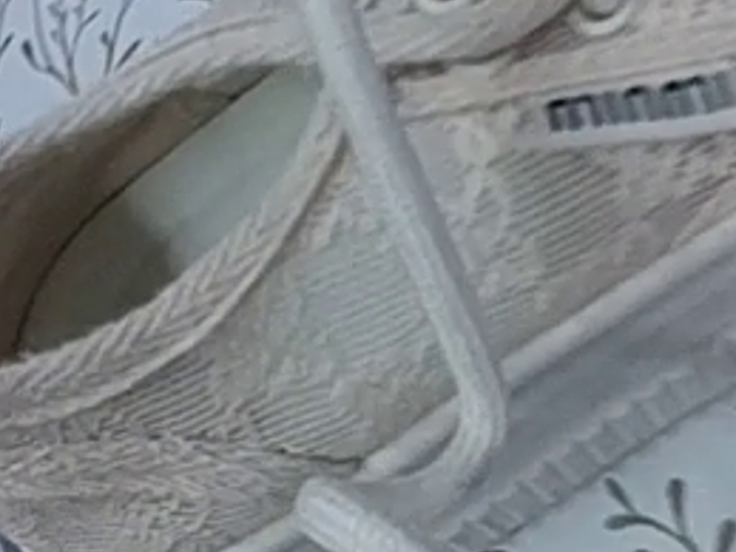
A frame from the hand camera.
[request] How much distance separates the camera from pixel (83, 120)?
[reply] 120 millimetres
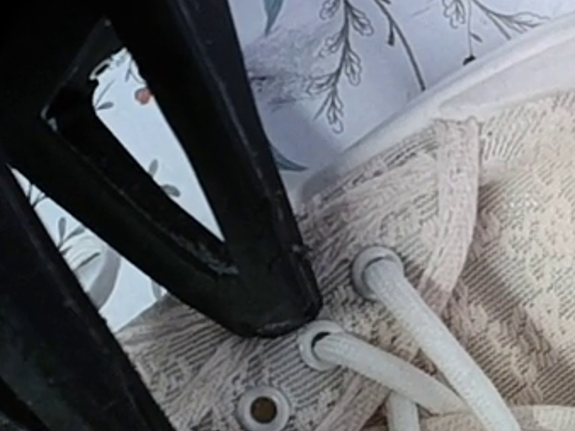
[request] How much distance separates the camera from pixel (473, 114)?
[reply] 95 millimetres
